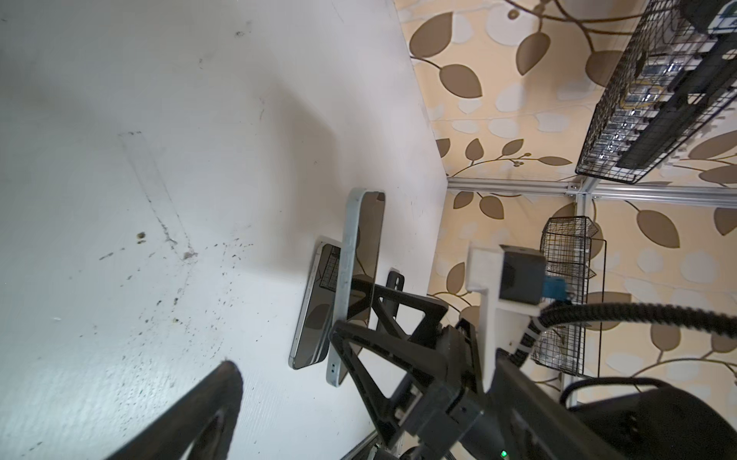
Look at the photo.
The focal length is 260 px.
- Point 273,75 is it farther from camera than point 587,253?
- No.
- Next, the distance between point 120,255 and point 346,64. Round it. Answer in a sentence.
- It comes to 31 centimeters.
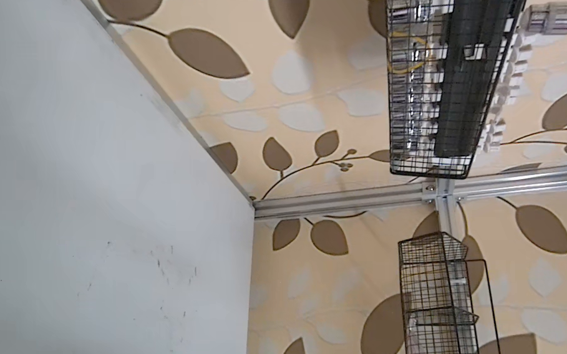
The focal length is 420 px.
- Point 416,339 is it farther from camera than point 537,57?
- Yes.
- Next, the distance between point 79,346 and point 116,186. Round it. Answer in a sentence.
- It comes to 17 centimeters.
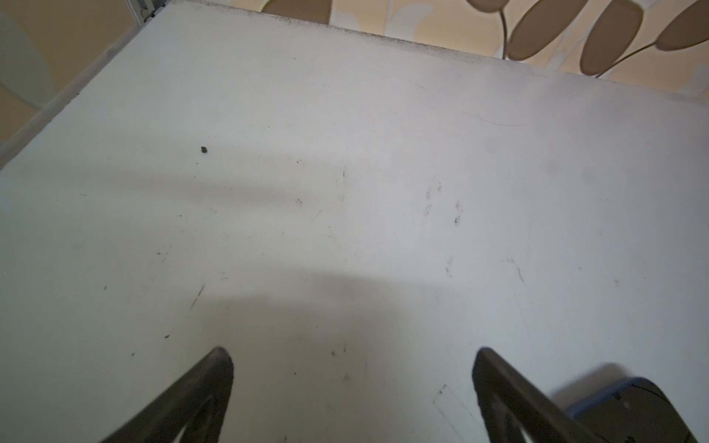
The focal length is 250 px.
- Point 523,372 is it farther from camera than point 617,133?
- No.
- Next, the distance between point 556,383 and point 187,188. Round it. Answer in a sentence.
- It comes to 26 centimeters.
